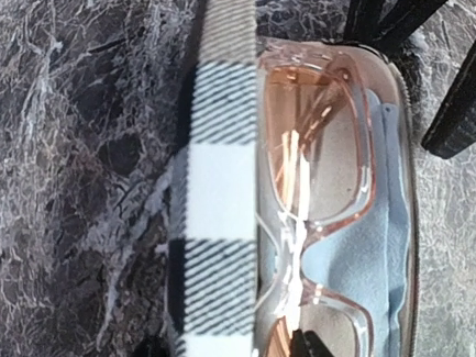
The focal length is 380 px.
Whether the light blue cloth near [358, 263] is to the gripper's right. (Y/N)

Y.

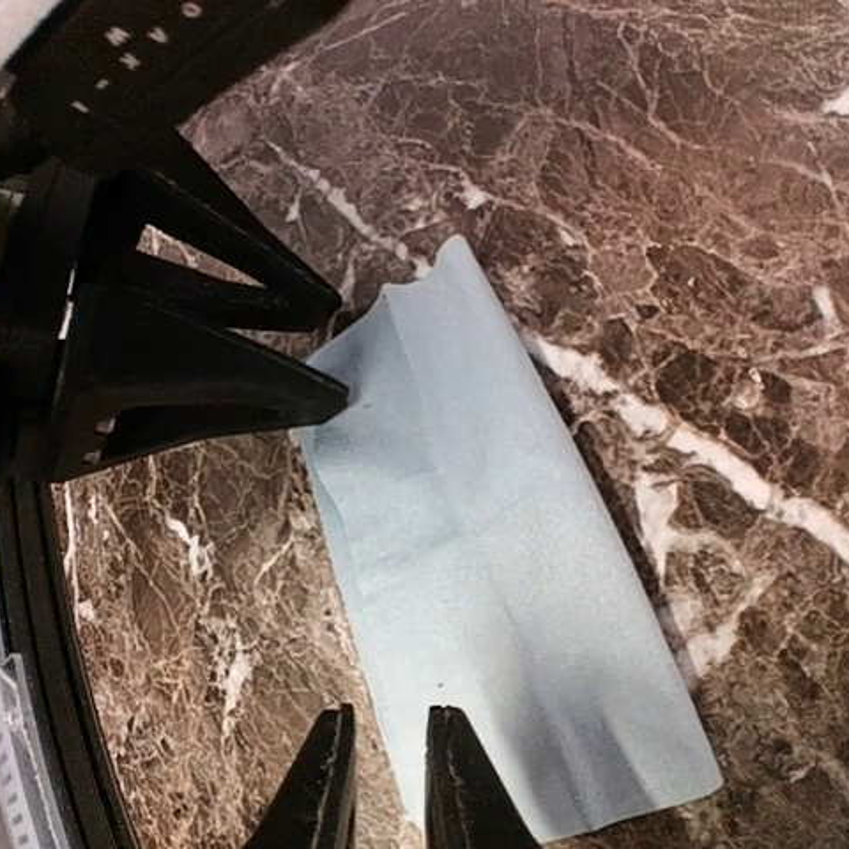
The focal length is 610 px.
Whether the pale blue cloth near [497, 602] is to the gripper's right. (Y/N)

Y.

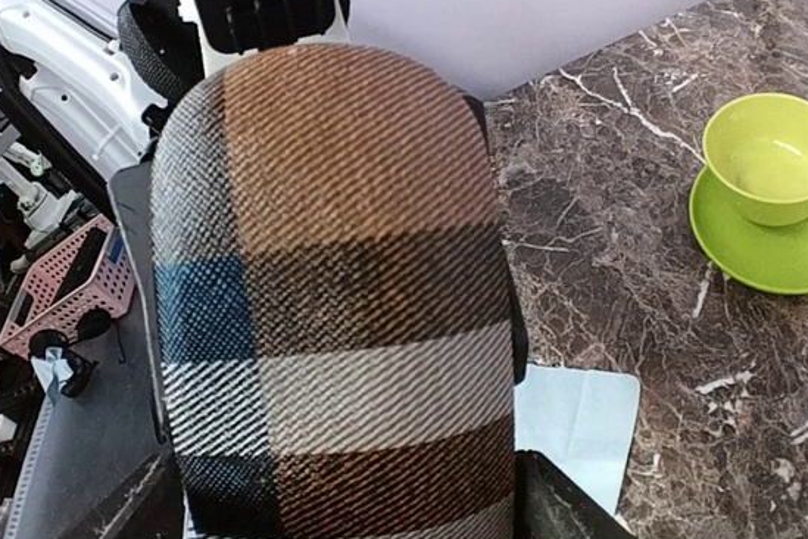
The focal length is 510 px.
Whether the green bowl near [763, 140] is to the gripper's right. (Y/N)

Y.

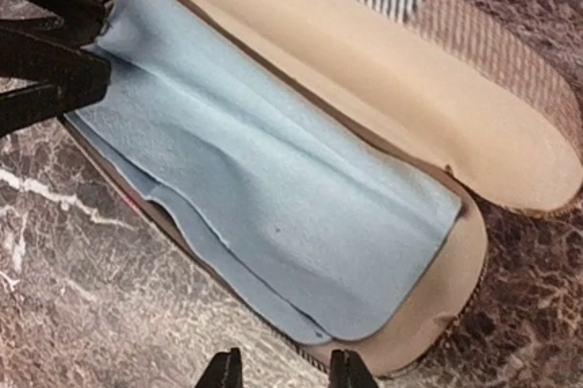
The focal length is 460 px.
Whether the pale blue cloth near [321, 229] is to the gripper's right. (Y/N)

Y.

